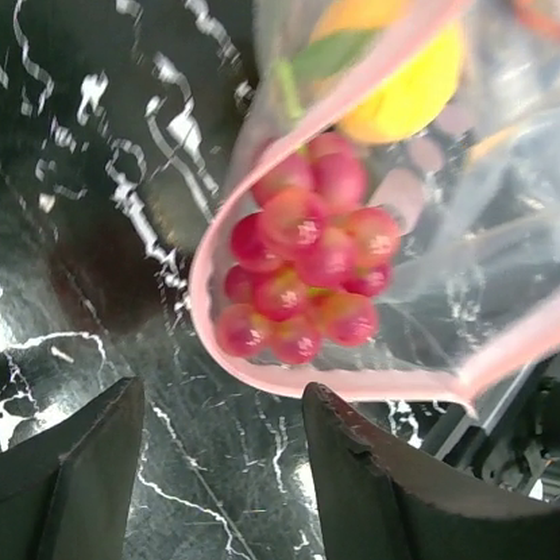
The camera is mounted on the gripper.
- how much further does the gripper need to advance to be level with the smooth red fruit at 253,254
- 3.5 cm
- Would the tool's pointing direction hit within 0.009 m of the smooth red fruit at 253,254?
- no
